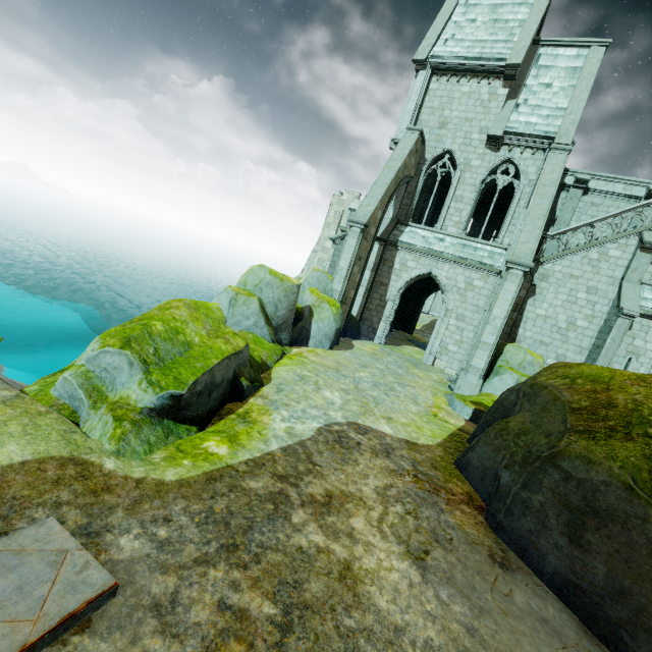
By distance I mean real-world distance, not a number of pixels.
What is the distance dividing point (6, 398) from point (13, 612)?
3496 millimetres

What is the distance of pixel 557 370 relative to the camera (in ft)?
26.1

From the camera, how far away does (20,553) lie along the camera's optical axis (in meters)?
2.71

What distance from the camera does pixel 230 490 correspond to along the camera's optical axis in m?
4.49

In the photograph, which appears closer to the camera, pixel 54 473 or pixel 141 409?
pixel 54 473

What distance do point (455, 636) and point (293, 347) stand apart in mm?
10513

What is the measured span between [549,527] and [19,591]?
631 cm

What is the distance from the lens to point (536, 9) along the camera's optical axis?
1711 cm

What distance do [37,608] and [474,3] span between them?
28.2 meters

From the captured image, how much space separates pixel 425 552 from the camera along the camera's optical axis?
4.51m

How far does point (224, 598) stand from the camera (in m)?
3.12

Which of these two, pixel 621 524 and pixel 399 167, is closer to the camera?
pixel 621 524

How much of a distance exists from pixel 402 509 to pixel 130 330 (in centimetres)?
558

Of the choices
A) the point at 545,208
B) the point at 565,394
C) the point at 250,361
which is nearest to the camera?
the point at 565,394

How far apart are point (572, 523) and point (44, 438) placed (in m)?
7.38

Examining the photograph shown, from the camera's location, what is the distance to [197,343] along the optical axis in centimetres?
683

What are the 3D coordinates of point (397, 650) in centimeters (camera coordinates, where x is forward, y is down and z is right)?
(317, 316, 70)

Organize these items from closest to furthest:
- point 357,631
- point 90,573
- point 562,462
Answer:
point 90,573 → point 357,631 → point 562,462

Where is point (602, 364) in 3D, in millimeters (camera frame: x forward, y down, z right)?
(14953, 1752, 12687)

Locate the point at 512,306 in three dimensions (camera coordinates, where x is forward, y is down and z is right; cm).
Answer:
(1292, -79, 741)

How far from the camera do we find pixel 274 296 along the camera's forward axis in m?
11.7

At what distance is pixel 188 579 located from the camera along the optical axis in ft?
10.4

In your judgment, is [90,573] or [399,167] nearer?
[90,573]
